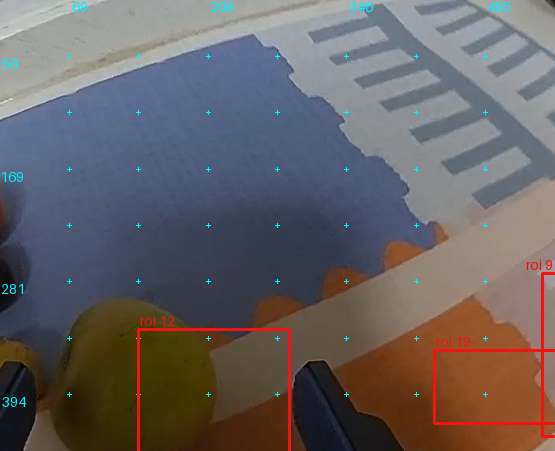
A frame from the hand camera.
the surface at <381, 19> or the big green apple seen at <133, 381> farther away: The surface at <381, 19>.
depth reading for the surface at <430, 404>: 5.8 inches.
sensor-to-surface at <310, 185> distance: 8.3 inches.
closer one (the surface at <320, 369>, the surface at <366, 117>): The surface at <320, 369>.
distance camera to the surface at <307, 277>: 7.1 inches.
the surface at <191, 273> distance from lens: 7.1 inches.
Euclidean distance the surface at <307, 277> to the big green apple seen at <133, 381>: 3.4 inches.
